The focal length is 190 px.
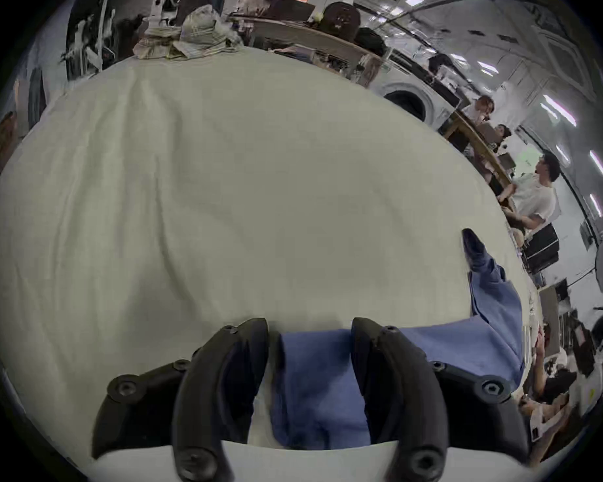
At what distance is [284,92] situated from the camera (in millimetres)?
251

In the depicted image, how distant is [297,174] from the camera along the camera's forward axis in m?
0.162

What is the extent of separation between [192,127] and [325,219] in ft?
0.548

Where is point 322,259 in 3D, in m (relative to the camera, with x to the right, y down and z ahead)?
(0.015, 0.014, 0.132)

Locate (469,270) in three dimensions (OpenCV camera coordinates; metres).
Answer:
(0.252, 0.047, 0.203)

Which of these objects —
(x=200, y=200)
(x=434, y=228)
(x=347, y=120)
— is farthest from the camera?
(x=347, y=120)

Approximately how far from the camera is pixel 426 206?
0.737 feet

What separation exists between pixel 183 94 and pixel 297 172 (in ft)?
0.704

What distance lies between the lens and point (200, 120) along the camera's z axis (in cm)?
15.6

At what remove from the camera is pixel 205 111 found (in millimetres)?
166

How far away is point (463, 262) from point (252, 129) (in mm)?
330

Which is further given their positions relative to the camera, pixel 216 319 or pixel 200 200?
pixel 200 200

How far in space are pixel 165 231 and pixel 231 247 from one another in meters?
0.048

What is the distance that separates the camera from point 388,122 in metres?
0.367

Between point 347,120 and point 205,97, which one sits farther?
point 347,120

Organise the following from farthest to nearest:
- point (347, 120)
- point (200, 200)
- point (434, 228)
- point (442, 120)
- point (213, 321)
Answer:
point (442, 120)
point (347, 120)
point (434, 228)
point (200, 200)
point (213, 321)

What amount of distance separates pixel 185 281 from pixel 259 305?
0.047m

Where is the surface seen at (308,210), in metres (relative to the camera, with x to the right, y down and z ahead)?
(0.005, -0.024, 0.148)

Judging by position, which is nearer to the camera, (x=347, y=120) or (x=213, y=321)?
(x=213, y=321)

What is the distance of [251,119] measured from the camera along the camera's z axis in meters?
0.182

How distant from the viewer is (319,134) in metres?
0.209

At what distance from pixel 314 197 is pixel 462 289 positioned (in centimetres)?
22.5

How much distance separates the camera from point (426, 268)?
167 millimetres
